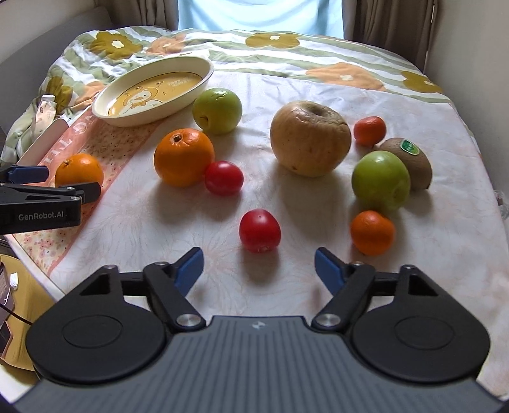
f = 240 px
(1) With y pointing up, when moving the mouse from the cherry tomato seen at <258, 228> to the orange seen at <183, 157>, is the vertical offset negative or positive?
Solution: Positive
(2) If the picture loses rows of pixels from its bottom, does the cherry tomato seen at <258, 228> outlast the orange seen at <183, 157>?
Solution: No
